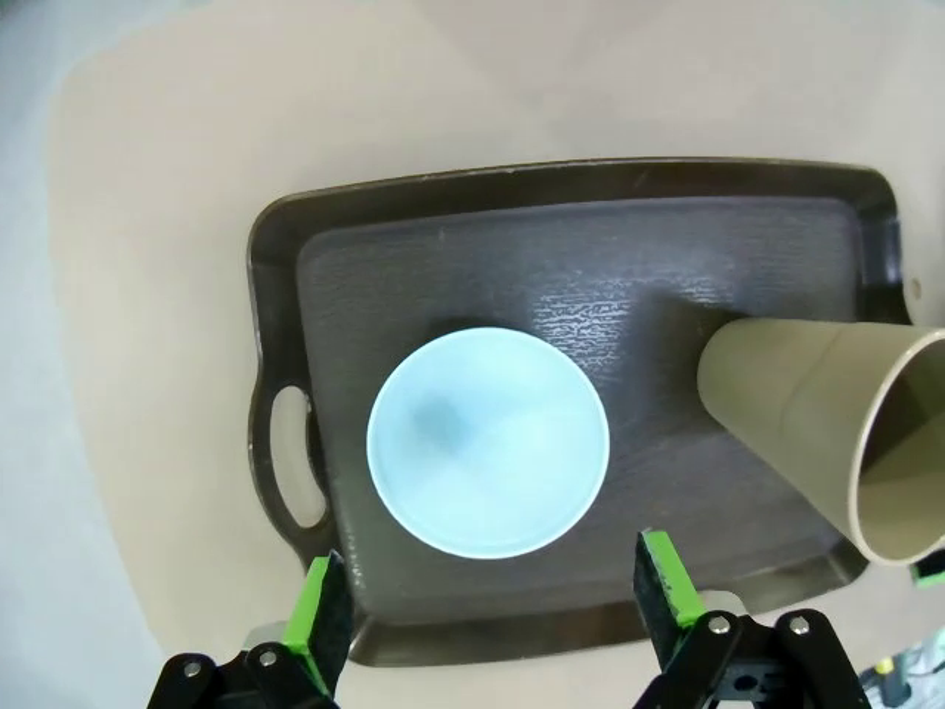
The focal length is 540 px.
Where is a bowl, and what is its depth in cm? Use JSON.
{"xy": [488, 443], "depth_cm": 28.2}
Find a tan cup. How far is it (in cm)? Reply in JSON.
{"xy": [827, 427], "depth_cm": 15.1}
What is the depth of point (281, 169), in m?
0.28
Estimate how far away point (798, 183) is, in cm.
26.1
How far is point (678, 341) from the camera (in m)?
0.29
